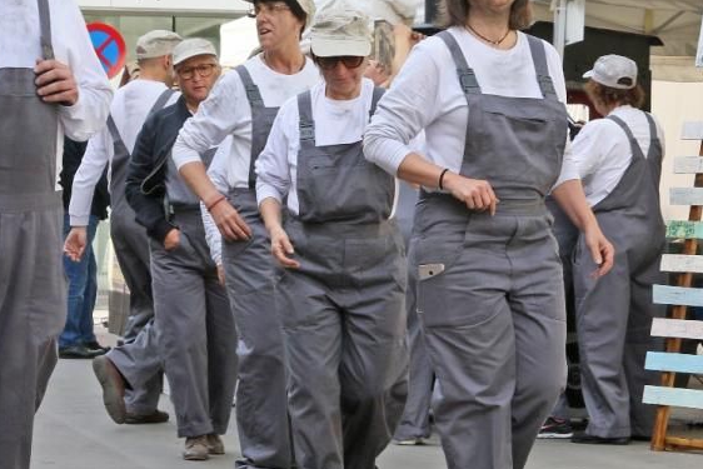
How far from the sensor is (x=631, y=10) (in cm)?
1383

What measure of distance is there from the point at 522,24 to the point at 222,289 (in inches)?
142

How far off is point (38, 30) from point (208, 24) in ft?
84.5

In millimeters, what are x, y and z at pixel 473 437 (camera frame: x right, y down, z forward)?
(364, 605, 6429)

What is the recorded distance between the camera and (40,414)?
1141cm

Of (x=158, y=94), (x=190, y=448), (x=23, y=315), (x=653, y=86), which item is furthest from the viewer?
(x=653, y=86)

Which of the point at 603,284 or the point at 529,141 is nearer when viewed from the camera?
the point at 529,141

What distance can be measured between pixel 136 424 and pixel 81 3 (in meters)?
20.0

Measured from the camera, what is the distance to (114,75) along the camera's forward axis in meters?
20.9

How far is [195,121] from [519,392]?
2.50m

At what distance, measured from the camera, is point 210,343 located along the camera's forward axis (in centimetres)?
998

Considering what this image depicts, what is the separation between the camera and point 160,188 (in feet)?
33.0

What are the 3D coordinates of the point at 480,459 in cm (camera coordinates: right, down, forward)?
(39, 67, 642)

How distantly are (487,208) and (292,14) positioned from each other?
219cm

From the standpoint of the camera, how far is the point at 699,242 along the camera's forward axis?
1127 centimetres

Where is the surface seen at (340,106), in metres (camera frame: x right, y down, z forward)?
(-0.04, -0.45, 7.53)

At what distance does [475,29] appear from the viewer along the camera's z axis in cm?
664

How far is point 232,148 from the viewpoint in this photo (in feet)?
27.8

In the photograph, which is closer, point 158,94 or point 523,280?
point 523,280

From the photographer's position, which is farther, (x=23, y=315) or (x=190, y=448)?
(x=190, y=448)

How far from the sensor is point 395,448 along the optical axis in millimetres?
10282

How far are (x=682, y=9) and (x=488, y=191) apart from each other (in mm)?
7411

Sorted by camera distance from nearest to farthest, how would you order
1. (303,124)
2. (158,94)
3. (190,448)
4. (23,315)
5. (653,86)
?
(23,315) < (303,124) < (190,448) < (158,94) < (653,86)
